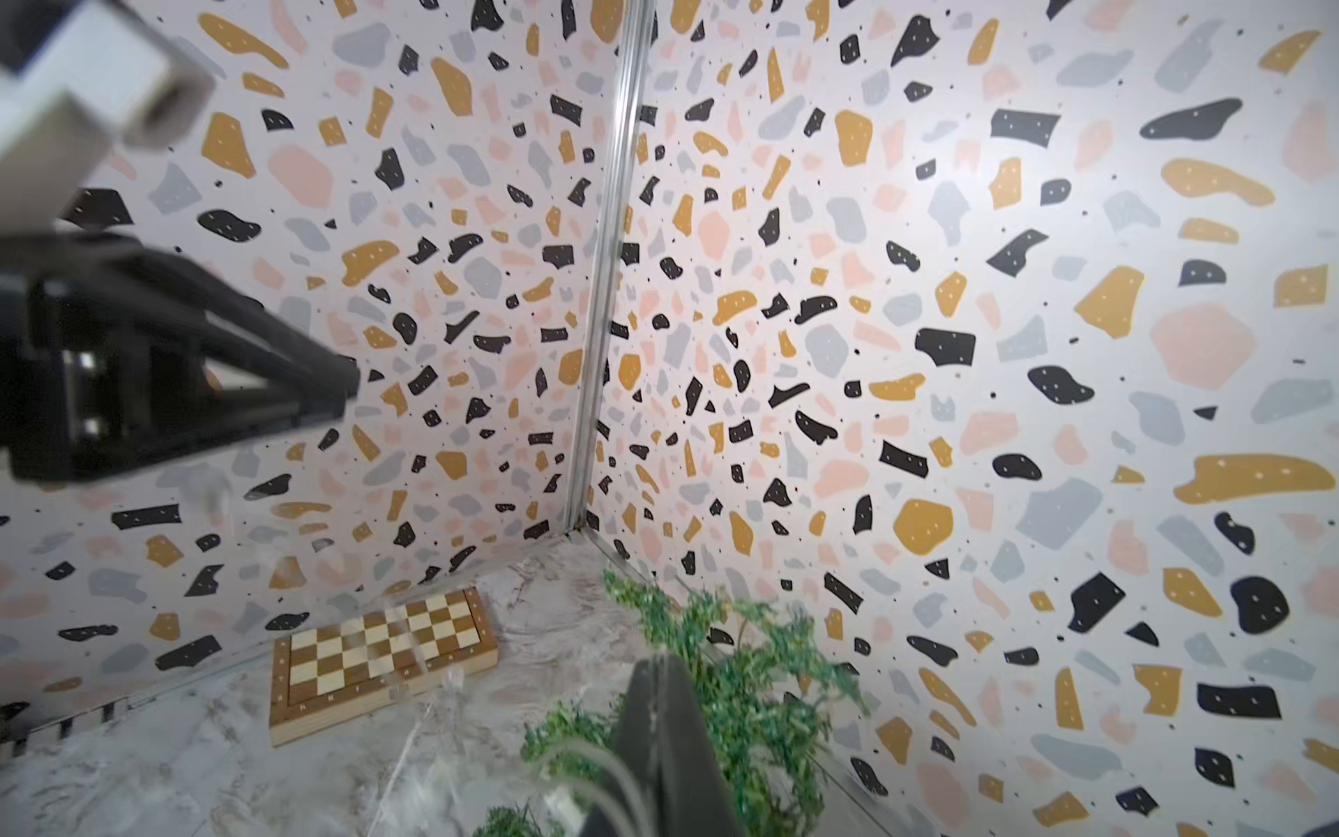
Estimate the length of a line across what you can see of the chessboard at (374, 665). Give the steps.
Real size ≈ 12.3 cm
Edge pixels: (357, 617), (388, 704)
Apparent size = √((388 − 357)² + (704 − 617)²) = 92 px
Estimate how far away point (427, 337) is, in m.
0.679
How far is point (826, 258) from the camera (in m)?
0.567
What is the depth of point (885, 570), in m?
0.561
